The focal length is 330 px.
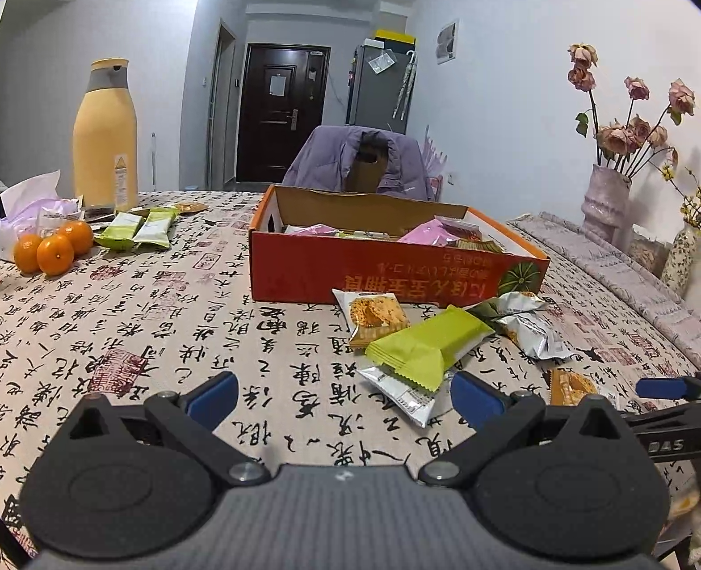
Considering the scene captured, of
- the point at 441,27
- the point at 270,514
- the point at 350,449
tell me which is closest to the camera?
the point at 270,514

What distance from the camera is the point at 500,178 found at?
56.67 inches

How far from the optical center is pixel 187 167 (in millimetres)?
2629

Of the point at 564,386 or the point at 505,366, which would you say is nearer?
the point at 564,386

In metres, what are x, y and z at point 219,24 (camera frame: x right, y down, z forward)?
(-1.320, -2.679, 2.446)

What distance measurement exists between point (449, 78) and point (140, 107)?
2412mm

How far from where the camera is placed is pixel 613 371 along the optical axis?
266mm

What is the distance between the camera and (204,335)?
0.252 metres

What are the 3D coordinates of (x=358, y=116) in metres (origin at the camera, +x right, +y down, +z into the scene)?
(0.080, -1.580, 2.859)

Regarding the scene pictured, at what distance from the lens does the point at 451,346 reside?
229mm

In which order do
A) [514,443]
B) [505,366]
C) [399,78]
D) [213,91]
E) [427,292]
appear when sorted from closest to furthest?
[514,443], [505,366], [427,292], [399,78], [213,91]

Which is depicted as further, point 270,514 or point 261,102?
point 261,102

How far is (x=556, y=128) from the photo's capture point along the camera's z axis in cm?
101.0

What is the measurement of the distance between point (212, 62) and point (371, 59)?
159.1 centimetres

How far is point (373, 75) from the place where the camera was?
2667 millimetres

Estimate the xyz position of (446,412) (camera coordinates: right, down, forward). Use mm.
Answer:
(66, 87, 212)

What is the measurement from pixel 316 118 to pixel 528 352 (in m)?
4.767

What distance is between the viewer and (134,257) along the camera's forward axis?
1.186 feet

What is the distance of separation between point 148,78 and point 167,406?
3.016 metres

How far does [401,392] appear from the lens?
20.6cm

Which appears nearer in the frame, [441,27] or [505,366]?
[505,366]

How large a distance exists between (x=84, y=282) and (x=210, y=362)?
220mm

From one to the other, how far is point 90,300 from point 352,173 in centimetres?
115.5
